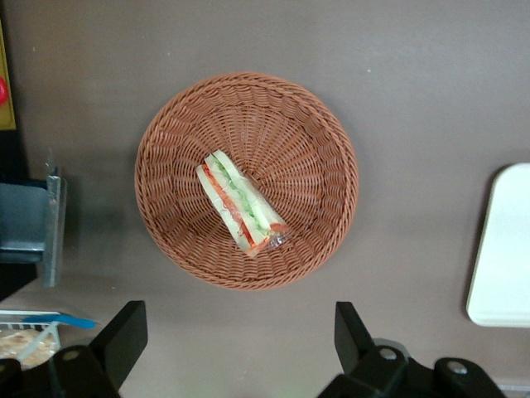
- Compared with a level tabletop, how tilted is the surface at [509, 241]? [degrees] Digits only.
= 0
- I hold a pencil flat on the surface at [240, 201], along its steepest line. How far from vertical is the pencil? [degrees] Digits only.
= 45
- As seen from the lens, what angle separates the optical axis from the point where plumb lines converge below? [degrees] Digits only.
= 17
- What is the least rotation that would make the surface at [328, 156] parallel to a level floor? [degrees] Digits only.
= 62
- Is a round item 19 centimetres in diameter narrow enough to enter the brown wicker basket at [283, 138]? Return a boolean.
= true
